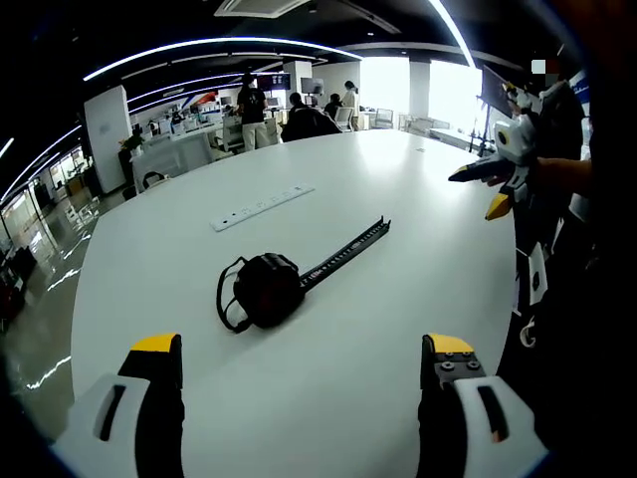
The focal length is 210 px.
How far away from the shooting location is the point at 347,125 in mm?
3652

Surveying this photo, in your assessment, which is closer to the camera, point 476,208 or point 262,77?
point 476,208

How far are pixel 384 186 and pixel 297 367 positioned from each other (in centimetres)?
56.2

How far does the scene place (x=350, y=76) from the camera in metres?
5.021

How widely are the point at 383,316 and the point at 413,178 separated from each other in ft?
1.946

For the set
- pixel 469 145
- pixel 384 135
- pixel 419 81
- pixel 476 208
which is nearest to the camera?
pixel 476 208

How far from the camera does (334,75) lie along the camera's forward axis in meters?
5.347

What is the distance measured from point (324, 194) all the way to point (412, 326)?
41.0 centimetres

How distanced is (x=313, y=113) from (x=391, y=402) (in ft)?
5.830

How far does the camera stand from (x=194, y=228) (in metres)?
0.456

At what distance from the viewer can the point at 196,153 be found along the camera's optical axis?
36.27 inches

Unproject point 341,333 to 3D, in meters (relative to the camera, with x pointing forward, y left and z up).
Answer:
(0.256, -0.041, -0.121)

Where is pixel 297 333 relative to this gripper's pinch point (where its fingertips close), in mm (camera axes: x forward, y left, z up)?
(143, 22, -63)

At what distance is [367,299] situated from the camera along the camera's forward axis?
29.7cm

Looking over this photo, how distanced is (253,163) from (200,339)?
754 mm

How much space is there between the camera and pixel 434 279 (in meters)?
0.316

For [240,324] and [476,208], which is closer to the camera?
[240,324]

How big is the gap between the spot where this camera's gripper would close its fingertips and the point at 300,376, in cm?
14.0

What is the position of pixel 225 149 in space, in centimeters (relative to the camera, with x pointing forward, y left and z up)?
(284.6, 132.2, 140.6)

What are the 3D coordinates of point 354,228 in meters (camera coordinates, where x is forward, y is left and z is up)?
(0.438, -0.092, 0.026)

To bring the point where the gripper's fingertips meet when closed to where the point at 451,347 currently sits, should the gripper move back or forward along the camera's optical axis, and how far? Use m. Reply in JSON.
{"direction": "back", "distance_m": 0.038}

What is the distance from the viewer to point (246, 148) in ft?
9.195

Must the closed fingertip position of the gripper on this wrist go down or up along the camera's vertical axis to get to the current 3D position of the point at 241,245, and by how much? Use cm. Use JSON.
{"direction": "up", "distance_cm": 5.0}

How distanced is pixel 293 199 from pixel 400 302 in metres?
0.375

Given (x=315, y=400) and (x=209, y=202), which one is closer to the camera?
(x=315, y=400)

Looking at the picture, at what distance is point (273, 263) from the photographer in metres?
0.247

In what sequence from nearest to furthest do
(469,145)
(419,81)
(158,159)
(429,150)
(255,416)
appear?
1. (255,416)
2. (158,159)
3. (429,150)
4. (469,145)
5. (419,81)
